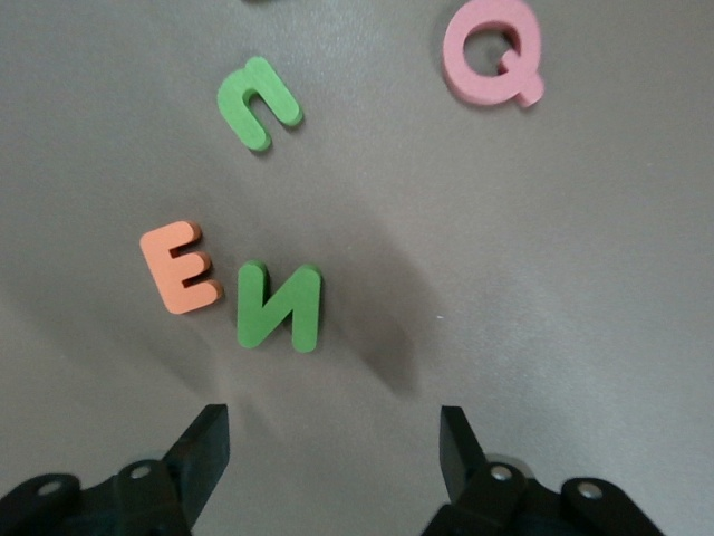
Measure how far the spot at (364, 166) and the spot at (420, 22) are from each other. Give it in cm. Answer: 5.2 cm
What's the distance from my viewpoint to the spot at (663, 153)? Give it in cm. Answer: 15.5 cm
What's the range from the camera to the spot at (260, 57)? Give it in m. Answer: 0.142 m
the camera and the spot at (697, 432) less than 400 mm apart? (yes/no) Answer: Yes
